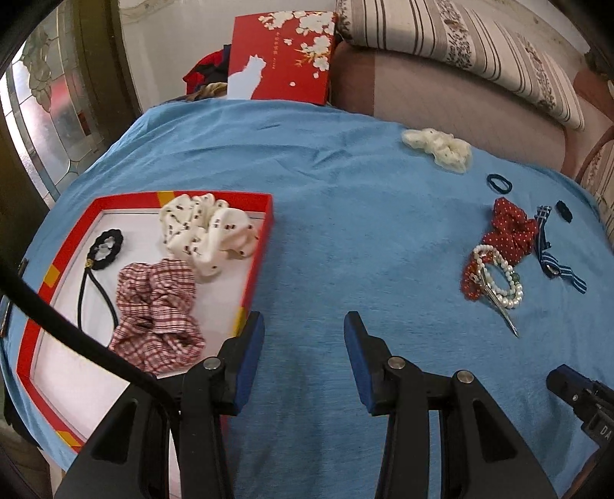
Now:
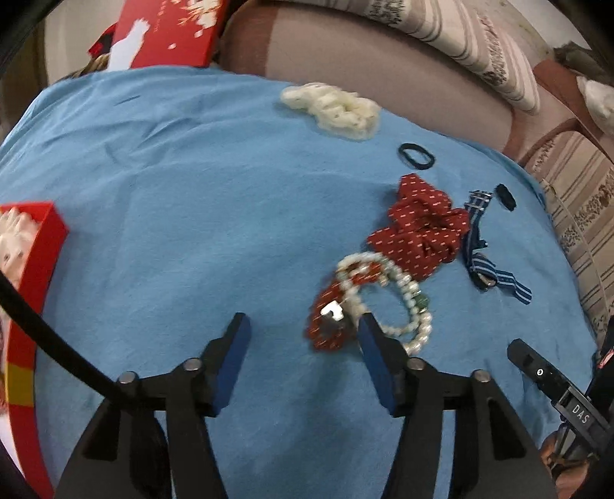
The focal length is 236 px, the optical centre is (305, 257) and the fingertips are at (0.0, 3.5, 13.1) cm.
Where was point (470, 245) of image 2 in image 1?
[540, 244]
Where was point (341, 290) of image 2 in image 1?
[477, 264]
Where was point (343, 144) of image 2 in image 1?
[453, 176]
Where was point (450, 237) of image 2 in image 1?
[528, 236]
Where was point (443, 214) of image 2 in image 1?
[523, 222]
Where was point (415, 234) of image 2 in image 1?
[508, 234]
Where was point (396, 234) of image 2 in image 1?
[498, 235]
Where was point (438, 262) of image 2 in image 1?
[522, 253]
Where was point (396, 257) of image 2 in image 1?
[499, 249]
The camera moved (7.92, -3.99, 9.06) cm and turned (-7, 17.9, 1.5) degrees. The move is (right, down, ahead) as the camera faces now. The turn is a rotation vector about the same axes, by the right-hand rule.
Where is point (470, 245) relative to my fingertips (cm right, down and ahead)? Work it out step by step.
Same point in image 1: (540, 244)
Lens distortion: too large to triangulate
Depth by eye ≈ 17.1 cm
Right of the camera ≈ 14.6 cm
Down from the camera ≈ -1.1 cm
Offset = (right, down, depth) − fingertips = (14.6, -1.1, 17.1) − (0.0, 3.5, 13.1) = (14.6, -4.6, 4.0) cm
Between the fingers? no
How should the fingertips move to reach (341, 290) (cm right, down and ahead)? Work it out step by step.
Same point in image 1: (477, 264)
Lens distortion: large, but it has little effect on this depth
With the camera's turn undone = (477, 264) rotated by (7, -17.9, -1.5) degrees = (383, 233)
Disparity in y = 233 − 290 = -57 px
Pixels from centre = 233 − 257 = -24 px
Depth = (focal length × move down − pixels from centre × move ahead) / disparity = (236 × (-3.99) − (-24) × 9.06) / (-57) = (-941.64 − (-217.44)) / (-57) = -724.2 / (-57) = 12.7 cm
Right of the camera = (x − centre x) × depth / focal length = (341 − 305) × 12.7 / 236 = 1.9 cm
Down from the camera = (y − centre y) × depth / focal length = (290 − 257) × 12.7 / 236 = 1.8 cm
Offset = (right, down, depth) − fingertips = (1.9, 1.8, 12.7) − (0.0, 3.5, 13.1) = (1.9, -1.7, -0.4) cm
Between the fingers? maybe
